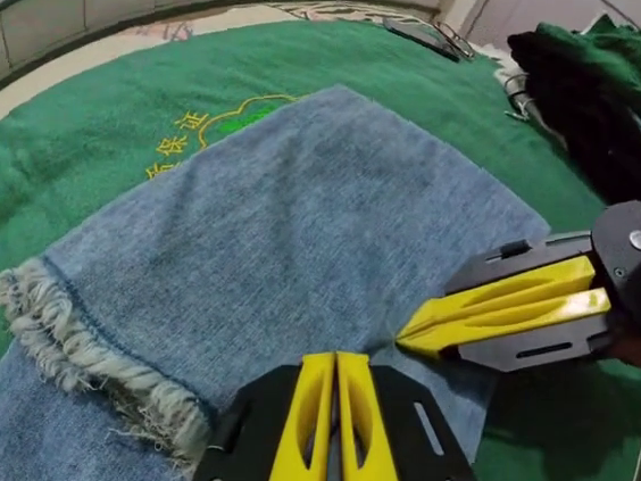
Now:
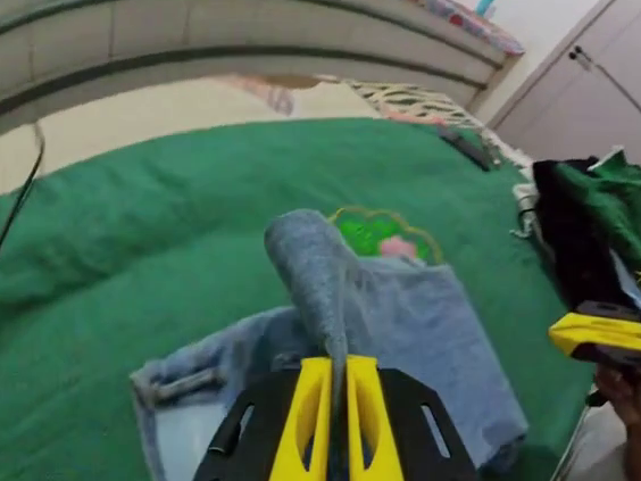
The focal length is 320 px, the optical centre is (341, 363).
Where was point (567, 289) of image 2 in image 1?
[592, 177]
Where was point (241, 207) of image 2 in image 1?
[109, 133]
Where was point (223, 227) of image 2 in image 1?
[83, 164]
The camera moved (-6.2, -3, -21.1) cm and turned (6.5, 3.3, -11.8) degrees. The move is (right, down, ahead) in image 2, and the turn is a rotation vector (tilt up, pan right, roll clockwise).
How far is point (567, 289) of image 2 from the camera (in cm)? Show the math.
Match in image 1: (592, 177)
Lens distortion: too large to triangulate
Depth ~ 79.2 cm
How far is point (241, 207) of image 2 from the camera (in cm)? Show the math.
Match in image 1: (109, 133)
Lens distortion: too large to triangulate
Depth ~ 48.7 cm
